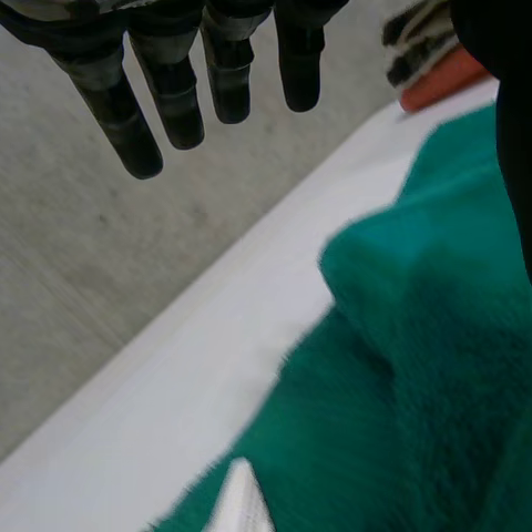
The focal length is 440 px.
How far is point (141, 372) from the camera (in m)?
0.440
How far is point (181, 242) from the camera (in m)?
0.656
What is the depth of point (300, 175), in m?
0.780
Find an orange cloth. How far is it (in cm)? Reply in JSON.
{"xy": [457, 71], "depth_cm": 50.8}
